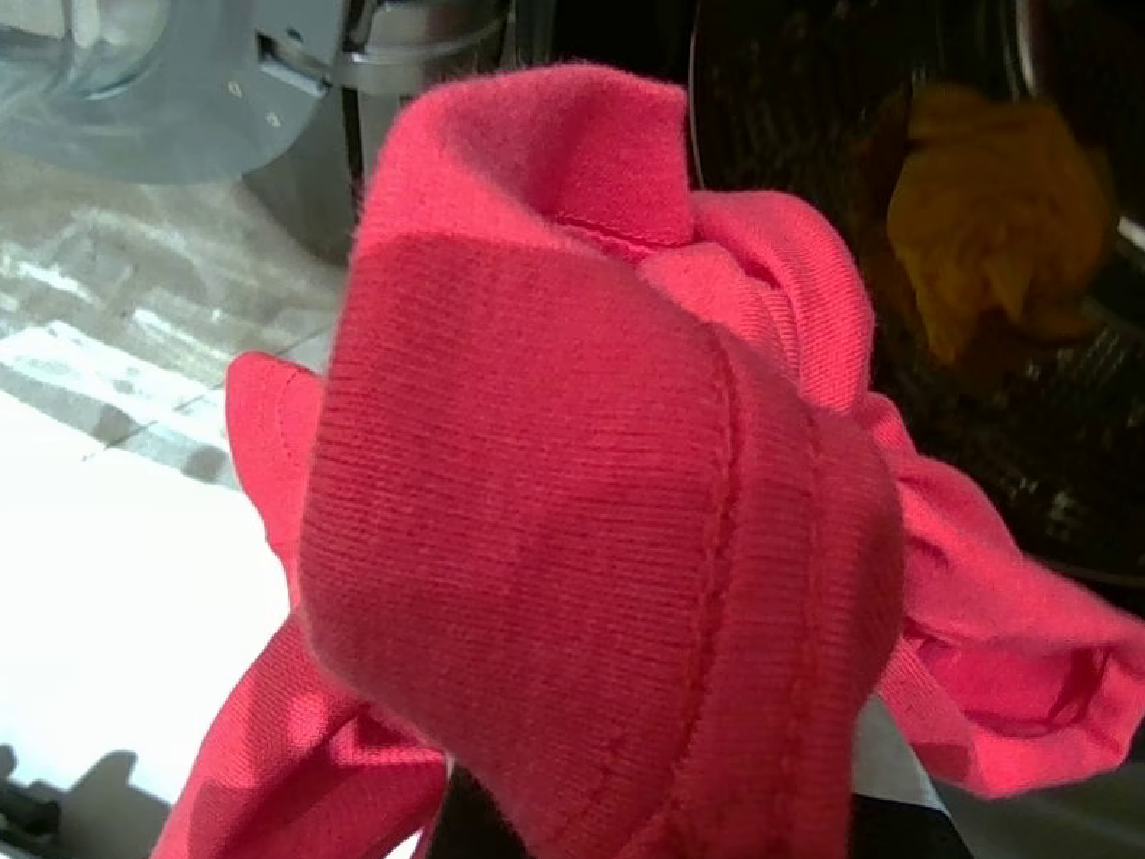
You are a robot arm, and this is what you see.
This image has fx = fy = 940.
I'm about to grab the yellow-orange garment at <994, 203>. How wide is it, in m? 0.170 m, roughly.
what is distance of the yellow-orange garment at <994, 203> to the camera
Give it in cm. Its depth is about 70.8 cm.
